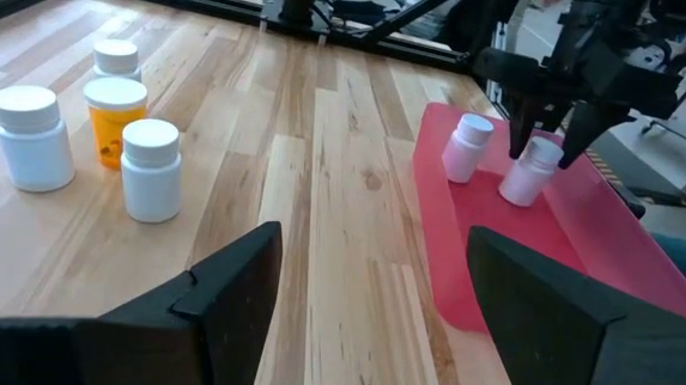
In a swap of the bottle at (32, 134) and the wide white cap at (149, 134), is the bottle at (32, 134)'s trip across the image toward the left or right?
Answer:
right
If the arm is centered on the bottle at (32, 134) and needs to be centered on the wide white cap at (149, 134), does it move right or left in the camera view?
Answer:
right
